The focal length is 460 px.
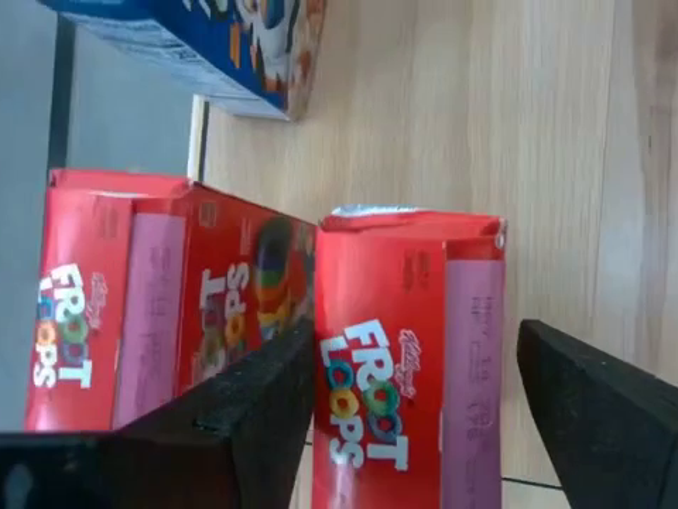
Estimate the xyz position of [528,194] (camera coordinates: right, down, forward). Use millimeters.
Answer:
(84, -27, 196)

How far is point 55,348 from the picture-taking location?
0.366 feet

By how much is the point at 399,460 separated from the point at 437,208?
0.141 m

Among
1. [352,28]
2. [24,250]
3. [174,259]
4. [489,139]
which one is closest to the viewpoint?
[174,259]

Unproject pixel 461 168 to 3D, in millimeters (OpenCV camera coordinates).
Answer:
(56, -39, 206)

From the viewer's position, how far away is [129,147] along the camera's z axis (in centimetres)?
134.0

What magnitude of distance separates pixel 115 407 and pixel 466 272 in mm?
85

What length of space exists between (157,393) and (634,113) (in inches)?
9.71

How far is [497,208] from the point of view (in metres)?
0.200

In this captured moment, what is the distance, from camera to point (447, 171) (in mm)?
208

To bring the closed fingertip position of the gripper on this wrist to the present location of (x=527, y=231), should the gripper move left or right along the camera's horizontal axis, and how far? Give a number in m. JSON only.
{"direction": "right", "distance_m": 0.064}

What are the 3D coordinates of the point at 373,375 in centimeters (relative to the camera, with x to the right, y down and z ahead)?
(0.7, 2.4, 8.9)

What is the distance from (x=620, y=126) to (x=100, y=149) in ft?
4.708

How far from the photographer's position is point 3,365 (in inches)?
57.67

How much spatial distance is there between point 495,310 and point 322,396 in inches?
1.54

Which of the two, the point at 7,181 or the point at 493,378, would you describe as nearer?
the point at 493,378

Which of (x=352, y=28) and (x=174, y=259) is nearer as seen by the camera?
(x=174, y=259)

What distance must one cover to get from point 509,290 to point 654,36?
155 millimetres

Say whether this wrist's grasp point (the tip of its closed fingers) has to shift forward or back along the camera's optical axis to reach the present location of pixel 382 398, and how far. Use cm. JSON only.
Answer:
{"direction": "back", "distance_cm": 2.0}

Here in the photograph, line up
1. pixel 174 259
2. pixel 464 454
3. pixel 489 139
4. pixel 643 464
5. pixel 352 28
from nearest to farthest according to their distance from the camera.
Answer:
pixel 643 464 → pixel 464 454 → pixel 174 259 → pixel 489 139 → pixel 352 28

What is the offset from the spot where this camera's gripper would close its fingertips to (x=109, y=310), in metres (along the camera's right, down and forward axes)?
(-0.072, -0.007, 0.001)

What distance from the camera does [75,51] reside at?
1.417m

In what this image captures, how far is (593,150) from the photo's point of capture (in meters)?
0.188

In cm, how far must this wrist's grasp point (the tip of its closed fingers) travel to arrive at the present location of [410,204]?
11.5

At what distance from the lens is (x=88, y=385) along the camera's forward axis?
0.358 feet

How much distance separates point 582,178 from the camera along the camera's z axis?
0.622 feet

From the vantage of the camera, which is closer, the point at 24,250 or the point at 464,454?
the point at 464,454
